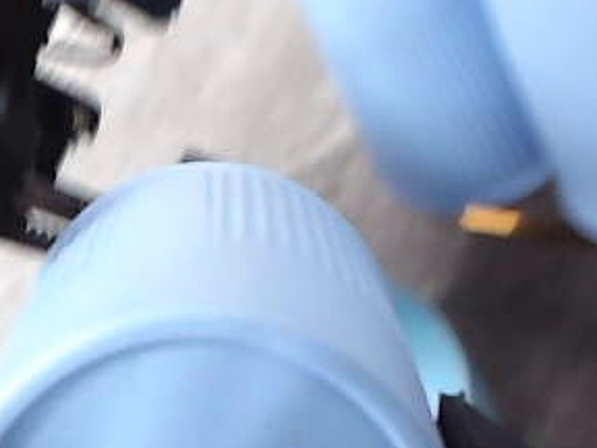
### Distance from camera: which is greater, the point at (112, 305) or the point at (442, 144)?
The point at (442, 144)

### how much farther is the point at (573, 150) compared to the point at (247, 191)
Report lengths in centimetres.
13.6 cm

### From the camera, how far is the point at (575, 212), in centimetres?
29.1 cm

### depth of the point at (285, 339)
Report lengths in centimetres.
9.0 cm

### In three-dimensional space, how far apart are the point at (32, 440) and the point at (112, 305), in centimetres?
1.5 cm

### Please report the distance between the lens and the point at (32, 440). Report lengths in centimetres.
8.9 cm

